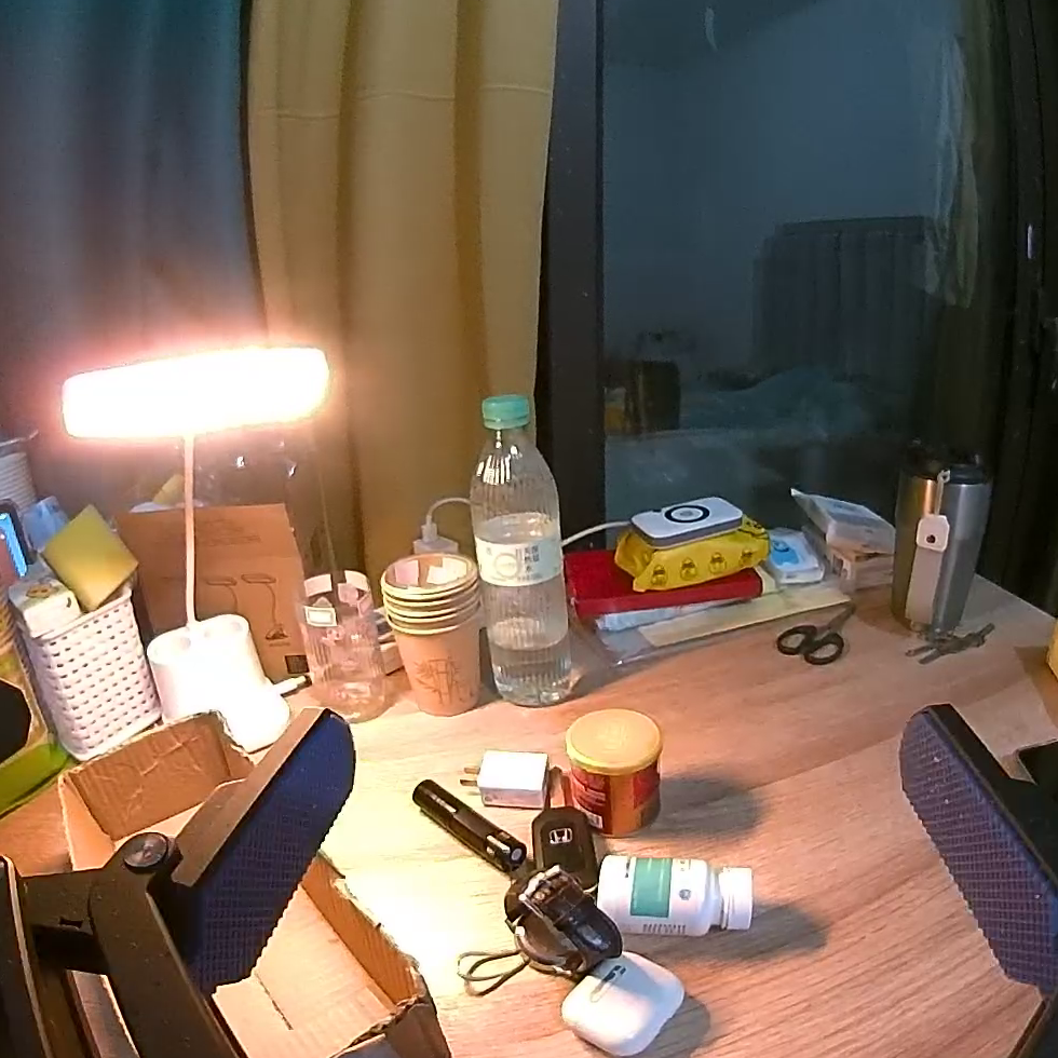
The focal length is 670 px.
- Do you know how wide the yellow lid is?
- 5.5cm
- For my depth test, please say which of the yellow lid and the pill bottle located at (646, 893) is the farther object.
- The yellow lid
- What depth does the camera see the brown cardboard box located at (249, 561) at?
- 47.4cm
